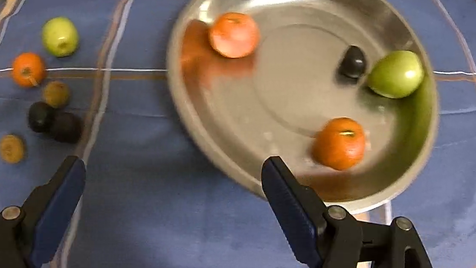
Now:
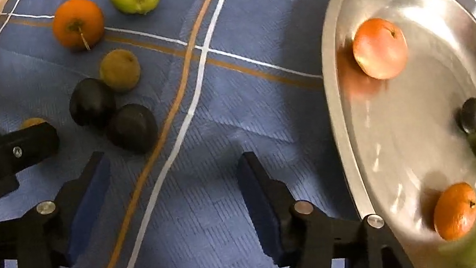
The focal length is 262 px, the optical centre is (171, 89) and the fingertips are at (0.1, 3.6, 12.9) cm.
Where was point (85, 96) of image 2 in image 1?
[34, 113]
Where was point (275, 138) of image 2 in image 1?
[157, 116]
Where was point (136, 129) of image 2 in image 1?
[67, 127]
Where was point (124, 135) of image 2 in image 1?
[60, 133]
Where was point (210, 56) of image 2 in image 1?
[113, 74]
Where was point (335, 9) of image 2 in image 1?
[184, 18]
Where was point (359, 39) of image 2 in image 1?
[212, 34]
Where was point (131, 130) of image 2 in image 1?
[64, 128]
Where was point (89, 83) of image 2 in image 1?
[36, 105]
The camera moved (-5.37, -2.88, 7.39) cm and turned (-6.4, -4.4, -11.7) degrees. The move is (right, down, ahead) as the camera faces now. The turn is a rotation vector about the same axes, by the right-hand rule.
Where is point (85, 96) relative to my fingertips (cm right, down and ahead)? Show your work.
In image 1: (34, 113)
Lens distortion: large, but it has little effect on this depth
Corrected for the turn = (34, 113) rotated by (6.4, 4.4, 11.7) degrees = (59, 58)
Parallax in y = 58 − 96 = -38 px
Pixels from centre = 58 − 89 = -31 px
Depth = (focal length × move down − pixels from centre × move ahead) ÷ parallax = (262 × (-2.88) − (-31) × 7.39) ÷ (-38) = (-754.56 − (-229.09)) ÷ (-38) = -525.47 ÷ (-38) = 13.8 cm
Right of the camera ≈ -4.7 cm
Down from the camera ≈ 0.4 cm
Offset = (right, down, depth) − fingertips = (-4.7, 0.4, 13.8) − (0.1, 3.6, 12.9) = (-4.8, -3.2, 0.9) cm
Between the fingers? no
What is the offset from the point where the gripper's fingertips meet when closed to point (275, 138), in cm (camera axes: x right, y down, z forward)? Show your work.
In image 1: (157, 116)
Lens distortion: too large to triangulate
Depth by eye ≈ 13.1 cm
Right of the camera ≈ 5.6 cm
Down from the camera ≈ 2.6 cm
Offset = (right, down, depth) − fingertips = (5.6, 2.6, 13.1) − (0.1, 3.6, 12.9) = (5.5, -1.0, 0.2) cm
Between the fingers? no
